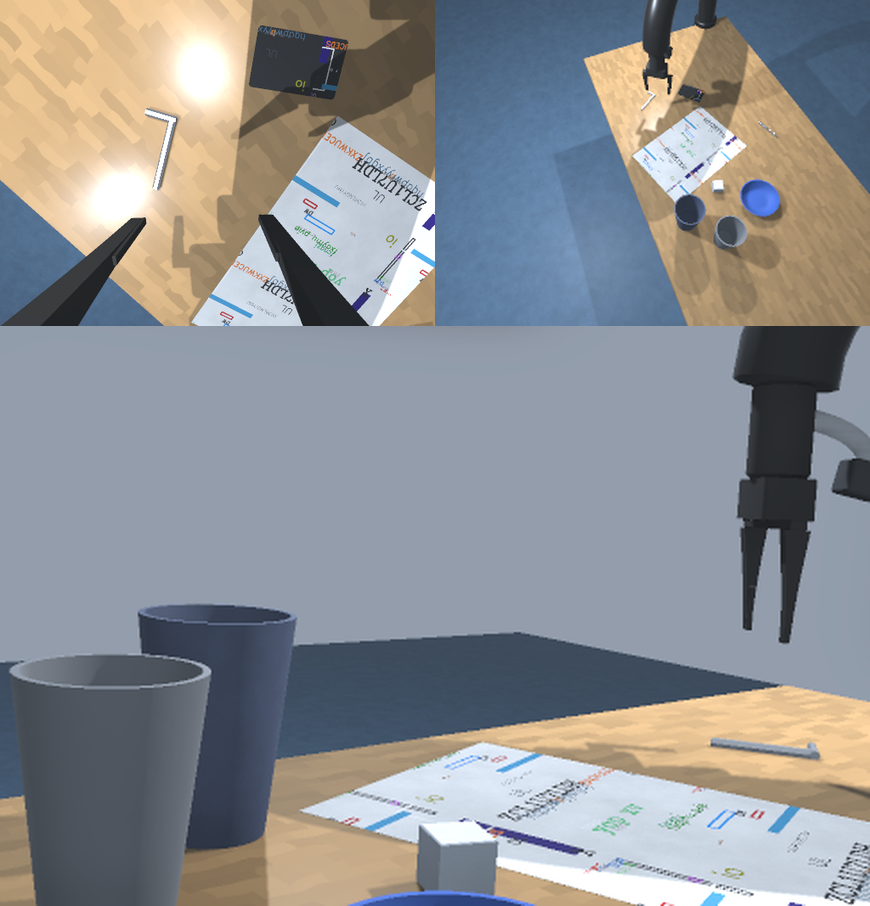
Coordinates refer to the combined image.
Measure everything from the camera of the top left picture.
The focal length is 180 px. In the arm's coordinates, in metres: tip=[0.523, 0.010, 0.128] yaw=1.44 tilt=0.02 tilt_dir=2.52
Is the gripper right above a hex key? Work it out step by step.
Hex key: pixel (165, 144)
Spot straight below the gripper: (208, 175)
Offset right in the picture ≈ -0.042 m
Offset up in the picture ≈ 0.035 m
Picture right, in the arm's axes = (cos(yaw), sin(yaw)) = (cos(1.44), sin(1.44)) = (0.130, 0.991)
Picture up, in the arm's axes = (-sin(yaw), cos(yaw)) = (-0.991, 0.130)
Move = offset right × picture right + offset up × picture up = -0.042 × (0.130, 0.991) + 0.035 × (-0.991, 0.130) = (-0.040, -0.037) m
New position = tip + move = (0.523, 0.010) + (-0.040, -0.037) = (0.483, -0.027) m
Length of the move = √((-0.040)² + (-0.037)²) = 0.054 m
Lined up (within 0.02 m)? 0.054 ≥ 0.02, so no
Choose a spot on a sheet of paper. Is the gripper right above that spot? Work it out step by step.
Sheet of paper: pixel (343, 233)
Spot straight below the gripper: (208, 175)
Offset right in the picture ≈ 0.153 m
Offset up in the picture ≈ -0.072 m
Picture right, in the arm's axes = (cos(yaw), sin(yaw)) = (cos(1.44), sin(1.44)) = (0.130, 0.991)
Picture up, in the arm's axes = (-sin(yaw), cos(yaw)) = (-0.991, 0.130)
Move = offset right × picture right + offset up × picture up = 0.153 × (0.130, 0.991) + (-0.072) × (-0.991, 0.130) = (0.091, 0.142) m
New position = tip + move = (0.523, 0.010) + (0.091, 0.142) = (0.614, 0.152) m
Length of the move = √(0.091² + 0.142²) = 0.169 m
Lined up (within 0.02 m)? 0.169 ≥ 0.02, so no
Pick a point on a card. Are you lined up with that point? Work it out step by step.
Card: pixel (297, 62)
Spot straight below the gripper: (208, 175)
Offset right in the picture ≈ 0.089 m
Offset up in the picture ≈ 0.110 m
Picture right, in the arm's axes = (cos(yaw), sin(yaw)) = (cos(1.44), sin(1.44)) = (0.130, 0.991)
Picture up, in the arm's axes = (-sin(yaw), cos(yaw)) = (-0.991, 0.130)
Move = offset right × picture right + offset up × picture up = 0.089 × (0.130, 0.991) + 0.110 × (-0.991, 0.130) = (-0.097, 0.102) m
New position = tip + move = (0.523, 0.010) + (-0.097, 0.102) = (0.426, 0.112) m
Length of the move = √((-0.097)² + 0.102²) = 0.141 m
Lined up (within 0.02 m)? 0.141 ≥ 0.02, so no
